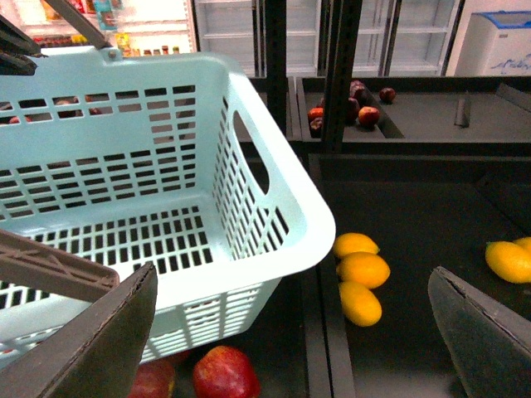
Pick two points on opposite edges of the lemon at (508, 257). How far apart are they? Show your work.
True size ~ 7.1 cm
Edge pixels: (508, 242), (508, 281)
Apparent size = 281 - 242 = 39 px
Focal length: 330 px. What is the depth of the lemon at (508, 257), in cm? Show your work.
Depth = focal length * true size / apparent size = 330 * 7.1 / 39 = 60.1 cm
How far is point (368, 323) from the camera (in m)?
0.517
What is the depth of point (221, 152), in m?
0.398
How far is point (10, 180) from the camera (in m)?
0.367
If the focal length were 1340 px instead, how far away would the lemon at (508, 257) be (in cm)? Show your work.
Depth = focal length * true size / apparent size = 1340 * 7.1 / 39 = 243.9 cm
